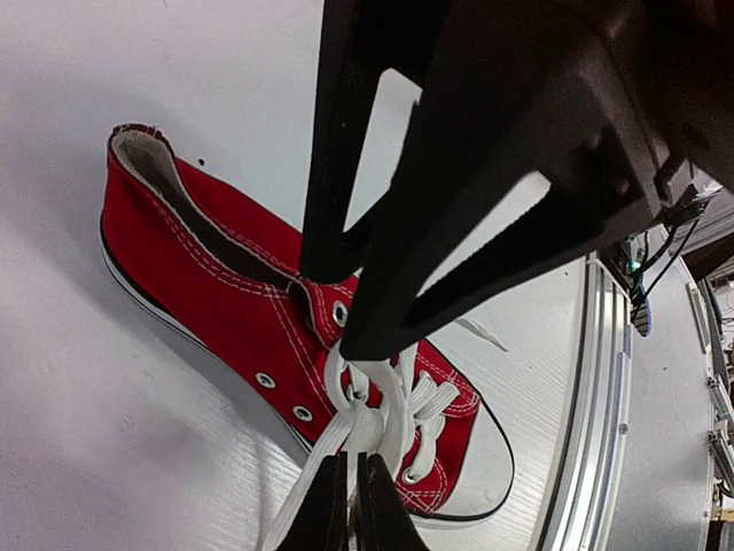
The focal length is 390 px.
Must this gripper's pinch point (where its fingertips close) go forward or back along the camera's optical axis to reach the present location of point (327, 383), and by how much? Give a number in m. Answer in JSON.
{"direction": "forward", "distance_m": 0.034}

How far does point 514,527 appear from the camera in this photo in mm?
218

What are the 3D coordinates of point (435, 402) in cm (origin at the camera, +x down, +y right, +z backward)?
(6.0, 3.5, -16.6)

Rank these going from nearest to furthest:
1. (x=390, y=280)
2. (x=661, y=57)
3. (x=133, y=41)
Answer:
(x=661, y=57)
(x=390, y=280)
(x=133, y=41)

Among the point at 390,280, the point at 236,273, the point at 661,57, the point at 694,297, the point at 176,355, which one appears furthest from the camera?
the point at 694,297

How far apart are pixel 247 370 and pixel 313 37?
284mm

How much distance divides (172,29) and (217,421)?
0.260 meters

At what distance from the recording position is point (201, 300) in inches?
5.02

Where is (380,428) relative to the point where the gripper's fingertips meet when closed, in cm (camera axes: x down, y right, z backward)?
(0.1, 0.7, -2.9)

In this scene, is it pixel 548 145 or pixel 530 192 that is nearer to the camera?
pixel 548 145

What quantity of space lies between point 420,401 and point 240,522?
0.100 meters

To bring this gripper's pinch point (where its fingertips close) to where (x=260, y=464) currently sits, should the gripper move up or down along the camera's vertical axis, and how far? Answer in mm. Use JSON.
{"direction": "down", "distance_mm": 39}

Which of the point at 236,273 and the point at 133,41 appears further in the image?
the point at 133,41

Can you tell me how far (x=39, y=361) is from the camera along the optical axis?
128mm

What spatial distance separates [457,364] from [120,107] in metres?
0.262

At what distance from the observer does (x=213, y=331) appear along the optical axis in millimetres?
134

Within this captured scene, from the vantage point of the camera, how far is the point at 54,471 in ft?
0.377

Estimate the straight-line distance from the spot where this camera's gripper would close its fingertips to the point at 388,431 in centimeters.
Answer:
3.1

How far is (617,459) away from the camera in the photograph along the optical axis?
0.281 m

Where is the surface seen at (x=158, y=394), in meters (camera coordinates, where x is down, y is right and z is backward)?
(0.056, -0.088, -0.152)

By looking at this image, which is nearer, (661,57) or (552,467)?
(661,57)

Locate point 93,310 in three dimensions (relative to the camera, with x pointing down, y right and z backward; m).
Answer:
(0.019, -0.120, -0.149)

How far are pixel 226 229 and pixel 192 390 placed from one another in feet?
0.251

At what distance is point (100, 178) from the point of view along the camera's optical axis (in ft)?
0.555

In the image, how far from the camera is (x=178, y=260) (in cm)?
12.3

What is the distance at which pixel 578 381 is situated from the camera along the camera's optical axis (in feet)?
1.014

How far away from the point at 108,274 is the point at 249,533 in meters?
0.136
